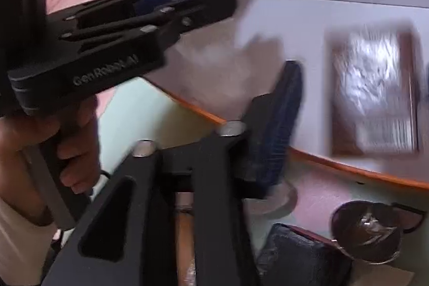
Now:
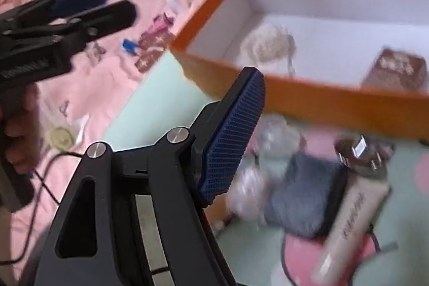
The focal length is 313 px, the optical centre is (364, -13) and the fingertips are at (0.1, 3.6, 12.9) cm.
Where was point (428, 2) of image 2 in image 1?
out of view
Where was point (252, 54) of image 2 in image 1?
[240, 54]
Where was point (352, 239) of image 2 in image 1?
out of view
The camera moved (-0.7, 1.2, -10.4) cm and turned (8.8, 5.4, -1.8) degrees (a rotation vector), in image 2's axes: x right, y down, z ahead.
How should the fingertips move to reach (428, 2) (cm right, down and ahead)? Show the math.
In image 1: out of view, so can't triangulate
Depth ≈ 28.8 cm
Right of the camera = (x − centre x) × depth ÷ focal length = (428 − 364) × 28.8 ÷ 313 = 5.9 cm
Down from the camera = (y − centre y) × depth ÷ focal length = (2 − (-13)) × 28.8 ÷ 313 = 1.4 cm
From the fingertips = (right, down, depth) − fingertips = (5.9, 1.4, 28.8) − (0.1, 3.6, 12.9) = (5.8, -2.2, 15.9) cm
Would closing now pinch that exact spot? no
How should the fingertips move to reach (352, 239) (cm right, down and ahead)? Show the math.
In image 1: out of view, so can't triangulate
Depth ≈ 15.3 cm
Right of the camera ≈ -0.7 cm
Down from the camera ≈ 16.2 cm
From the fingertips = (right, down, depth) − fingertips = (-0.7, 16.2, 15.3) − (0.1, 3.6, 12.9) = (-0.8, 12.6, 2.4) cm
Would closing now pinch that exact spot? no
